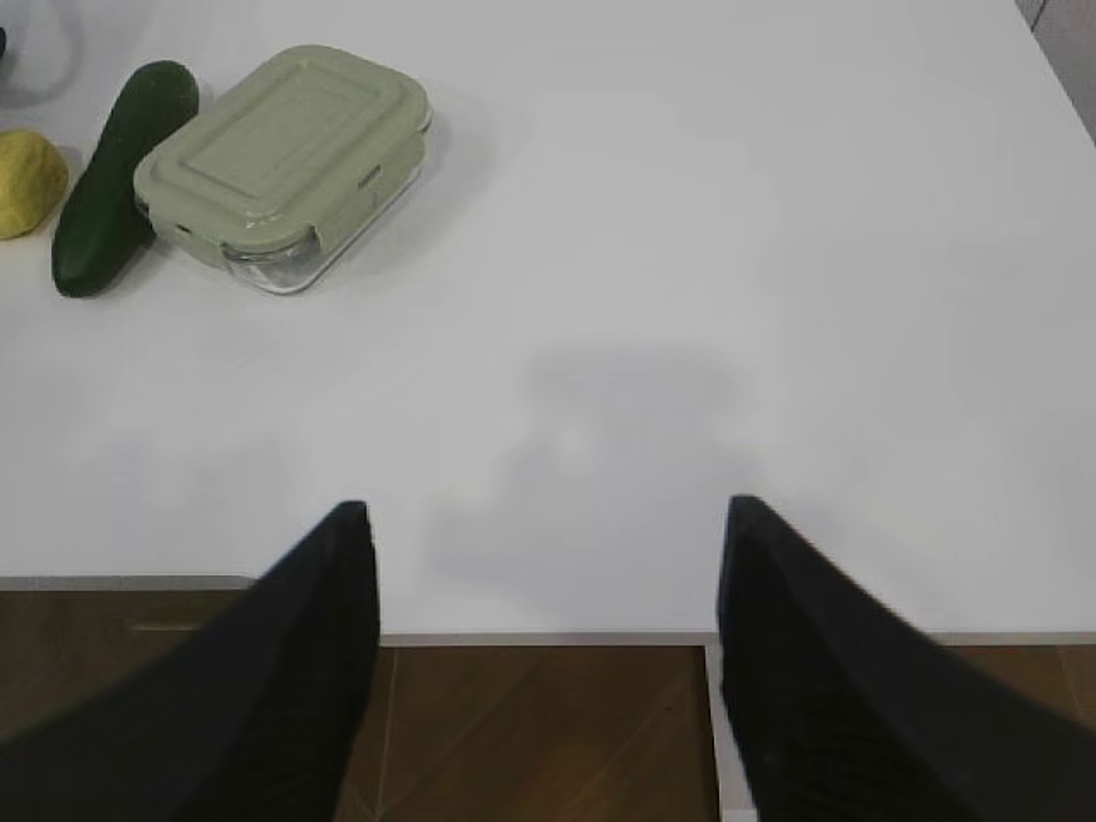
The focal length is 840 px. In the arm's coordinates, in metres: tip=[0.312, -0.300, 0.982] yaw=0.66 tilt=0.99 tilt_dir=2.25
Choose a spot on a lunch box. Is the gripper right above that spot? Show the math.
Lunch box: pixel (283, 158)
Where the gripper would land: (549, 773)
Gap right in the image ≈ -0.125 m
Gap up in the image ≈ 0.269 m
Image right, in the arm's axes = (cos(yaw), sin(yaw)) = (cos(0.66), sin(0.66)) = (0.790, 0.613)
Image up, in the arm's axes = (-sin(yaw), cos(yaw)) = (-0.613, 0.790)
Move = gap right * image right + gap up * image up = -0.125 * (0.790, 0.613) + 0.269 * (-0.613, 0.790) = (-0.264, 0.136) m
Target = tip + move = (0.312, -0.300) + (-0.264, 0.136) = (0.048, -0.164) m
Distance to move = sqrt((-0.264)^2 + 0.136^2) = 0.297 m
Lined up (within 0.02 m)? 0.297 >= 0.02, so no
